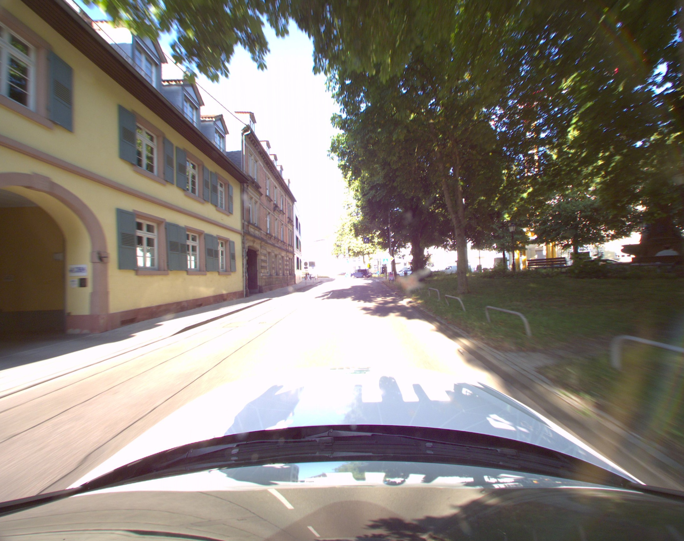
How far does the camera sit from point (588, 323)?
518cm

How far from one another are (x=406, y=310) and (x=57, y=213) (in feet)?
39.7

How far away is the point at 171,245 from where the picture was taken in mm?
10342

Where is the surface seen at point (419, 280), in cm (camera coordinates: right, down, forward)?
(600, 91, 2108)

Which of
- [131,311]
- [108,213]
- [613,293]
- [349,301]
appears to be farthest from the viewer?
[349,301]

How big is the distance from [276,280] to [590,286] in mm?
22907

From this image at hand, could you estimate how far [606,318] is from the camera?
5403mm

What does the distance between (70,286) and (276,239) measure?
60.1 ft

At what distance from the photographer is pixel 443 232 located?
20.9 m

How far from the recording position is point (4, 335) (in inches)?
284

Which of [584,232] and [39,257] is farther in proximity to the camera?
[584,232]

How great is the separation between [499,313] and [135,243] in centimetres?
1150

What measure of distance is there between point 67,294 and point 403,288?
16.2 m

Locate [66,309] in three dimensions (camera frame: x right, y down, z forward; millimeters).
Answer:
(-8896, 1287, 8135)

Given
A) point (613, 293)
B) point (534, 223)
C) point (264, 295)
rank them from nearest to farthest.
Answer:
point (613, 293) → point (264, 295) → point (534, 223)

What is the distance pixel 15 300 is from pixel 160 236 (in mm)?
4382

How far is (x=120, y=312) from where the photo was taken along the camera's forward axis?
7.94 meters

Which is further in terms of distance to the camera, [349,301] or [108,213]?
[349,301]

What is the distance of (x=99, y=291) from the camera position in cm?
741

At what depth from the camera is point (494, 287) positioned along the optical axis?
11.3m

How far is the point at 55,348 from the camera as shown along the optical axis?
19.0 feet

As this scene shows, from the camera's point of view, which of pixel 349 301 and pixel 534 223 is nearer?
pixel 349 301

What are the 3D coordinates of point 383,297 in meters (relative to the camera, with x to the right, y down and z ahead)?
(2.11, 1.62, 14.92)
